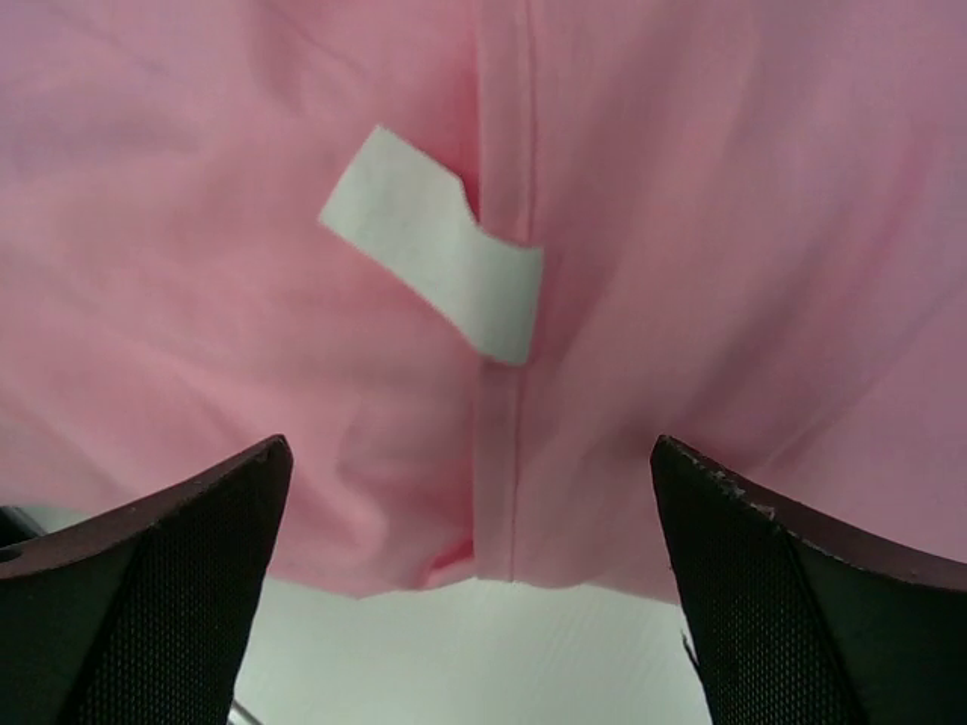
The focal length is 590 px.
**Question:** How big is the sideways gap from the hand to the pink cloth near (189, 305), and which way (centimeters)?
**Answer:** left: 8.8 cm

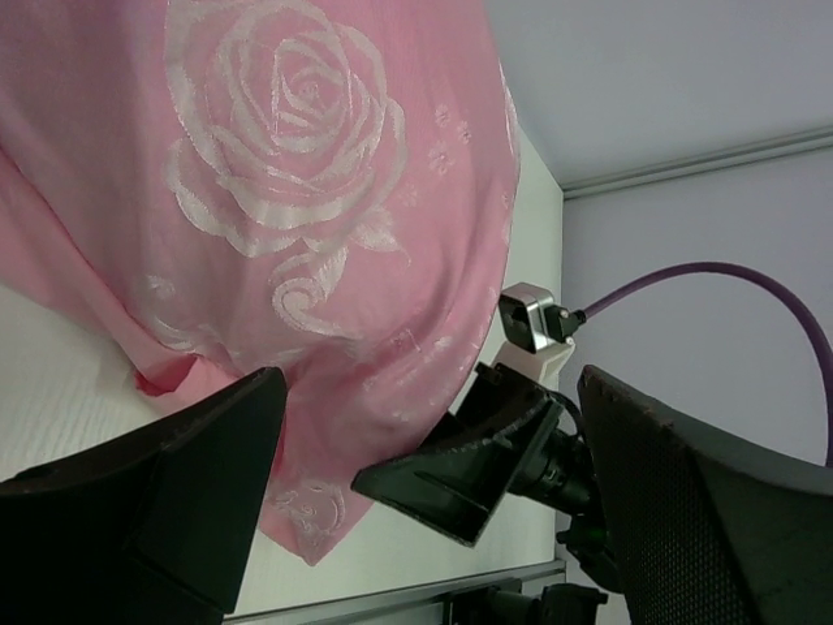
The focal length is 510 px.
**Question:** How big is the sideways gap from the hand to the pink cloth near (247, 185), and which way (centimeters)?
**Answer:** left: 6.9 cm

